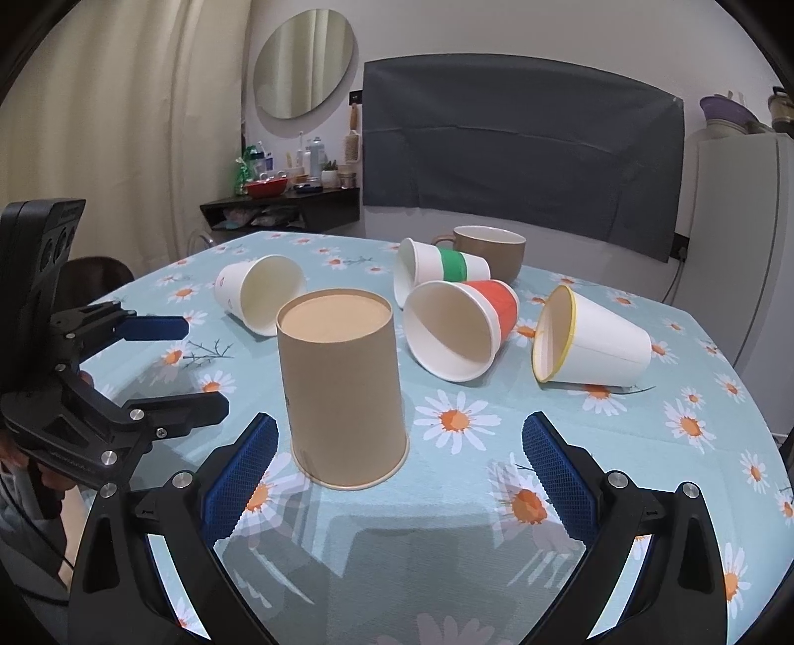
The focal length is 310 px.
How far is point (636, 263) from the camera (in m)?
0.77
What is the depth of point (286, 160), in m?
1.13
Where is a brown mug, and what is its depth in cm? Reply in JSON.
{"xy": [500, 247], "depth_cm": 33.8}
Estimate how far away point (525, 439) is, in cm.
10.4
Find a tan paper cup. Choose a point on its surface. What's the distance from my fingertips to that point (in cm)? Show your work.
Where the fingertips would meet: pixel (398, 414), depth ≈ 12.9 cm
Tan paper cup: pixel (337, 343), depth ≈ 10.9 cm
Forward = object depth - fingertip depth = 10.9 - 12.9 = -2.0 cm
Right of the fingertips ≈ -2.2 cm
Down from the fingertips ≈ -3.2 cm
Total distance = √(forward² + right² + down²) = √((-2.0)² + (-2.2)² + (-3.2)²) = 4.4 cm
